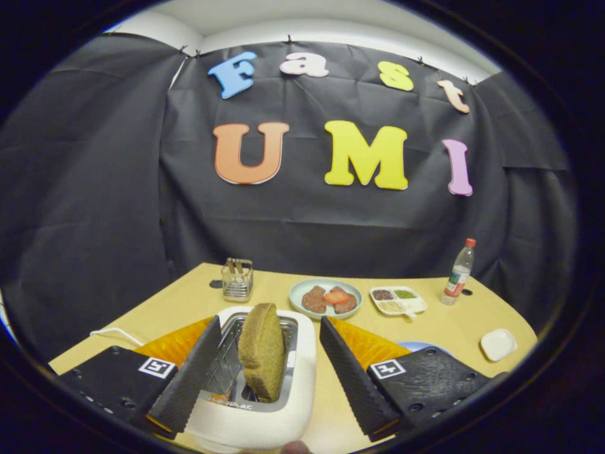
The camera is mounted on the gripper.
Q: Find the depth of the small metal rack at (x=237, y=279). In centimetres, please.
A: Depth: 48.1 centimetres.
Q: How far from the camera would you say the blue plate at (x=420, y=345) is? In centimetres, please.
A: I'd say 27.2 centimetres.
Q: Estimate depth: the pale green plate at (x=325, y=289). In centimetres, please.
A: Depth: 58.1 centimetres.
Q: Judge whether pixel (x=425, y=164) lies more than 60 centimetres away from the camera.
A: Yep.
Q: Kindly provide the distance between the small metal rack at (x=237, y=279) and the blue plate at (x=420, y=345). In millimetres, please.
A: Just about 462 millimetres.
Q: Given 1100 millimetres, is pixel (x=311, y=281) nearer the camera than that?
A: Yep.
